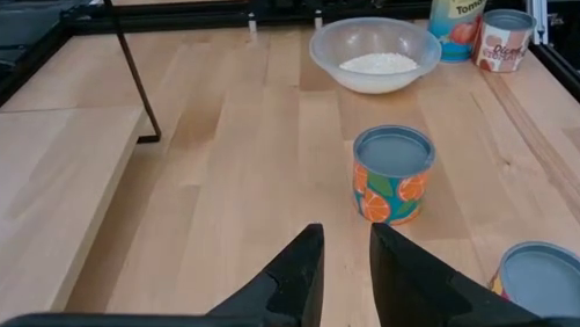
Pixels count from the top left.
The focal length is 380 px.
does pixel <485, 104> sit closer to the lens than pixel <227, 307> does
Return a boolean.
false
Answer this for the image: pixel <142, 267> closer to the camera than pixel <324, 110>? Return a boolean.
true
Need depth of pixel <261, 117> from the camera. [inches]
about 17.3 inches
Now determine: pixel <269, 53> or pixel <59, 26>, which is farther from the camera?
pixel <59, 26>
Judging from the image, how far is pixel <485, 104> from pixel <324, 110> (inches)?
about 7.4 inches
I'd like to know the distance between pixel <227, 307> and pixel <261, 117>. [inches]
about 15.2 inches
